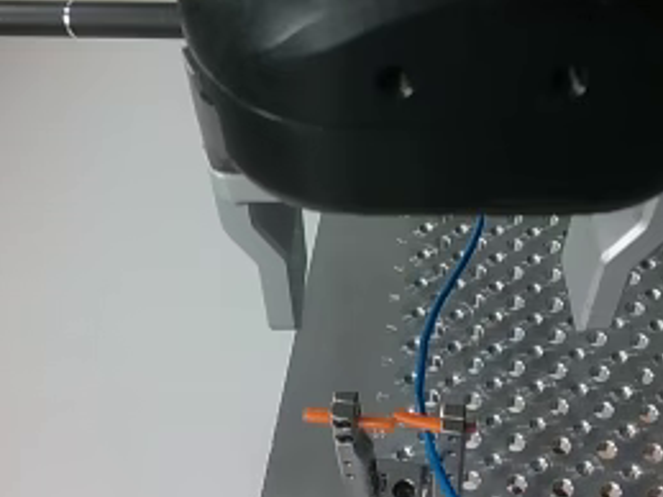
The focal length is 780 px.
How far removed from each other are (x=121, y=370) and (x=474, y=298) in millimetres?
957

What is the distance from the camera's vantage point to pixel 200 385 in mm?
1217

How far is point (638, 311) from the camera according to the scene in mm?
390

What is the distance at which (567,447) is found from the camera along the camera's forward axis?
34.6cm

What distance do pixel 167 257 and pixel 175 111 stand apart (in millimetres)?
407

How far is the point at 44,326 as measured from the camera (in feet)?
4.364

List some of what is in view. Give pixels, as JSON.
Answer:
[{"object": "orange clip", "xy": [382, 423]}]

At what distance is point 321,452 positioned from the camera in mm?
356

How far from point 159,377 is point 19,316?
0.294 metres

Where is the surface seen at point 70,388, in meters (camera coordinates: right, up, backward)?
(-0.407, -0.219, -1.243)

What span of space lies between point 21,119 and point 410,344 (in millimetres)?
1520

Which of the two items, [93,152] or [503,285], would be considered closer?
[503,285]

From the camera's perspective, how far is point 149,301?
1.341 meters

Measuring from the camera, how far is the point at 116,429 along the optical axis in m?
1.183

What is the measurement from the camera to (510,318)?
1.284 ft

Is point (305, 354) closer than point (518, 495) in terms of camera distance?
No

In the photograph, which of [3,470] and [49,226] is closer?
[3,470]

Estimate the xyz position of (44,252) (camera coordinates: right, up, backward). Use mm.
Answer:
(-516, -8, -1446)
